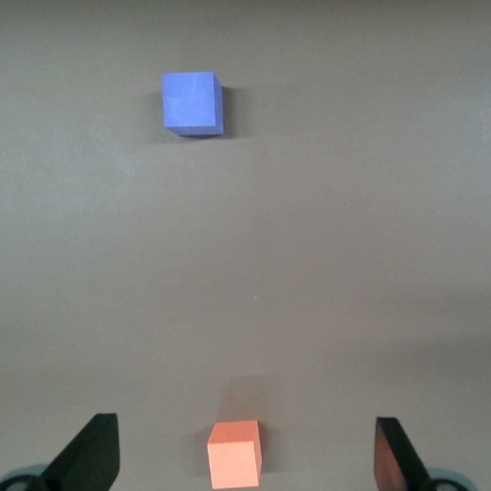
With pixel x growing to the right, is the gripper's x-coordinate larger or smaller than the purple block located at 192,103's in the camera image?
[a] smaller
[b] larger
[b] larger
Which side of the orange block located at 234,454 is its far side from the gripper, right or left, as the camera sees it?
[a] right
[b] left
[b] left
